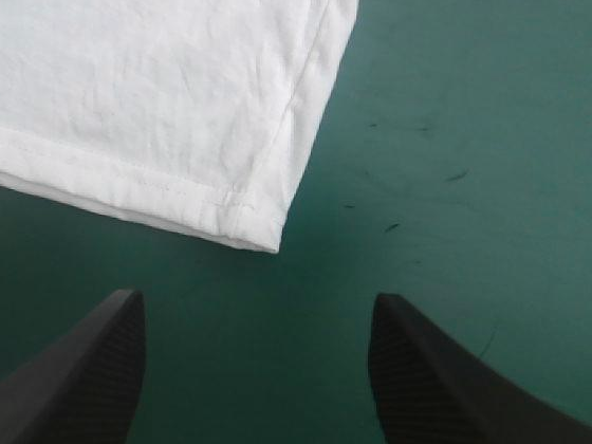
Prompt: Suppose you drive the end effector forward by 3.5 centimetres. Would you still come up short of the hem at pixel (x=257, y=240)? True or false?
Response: True

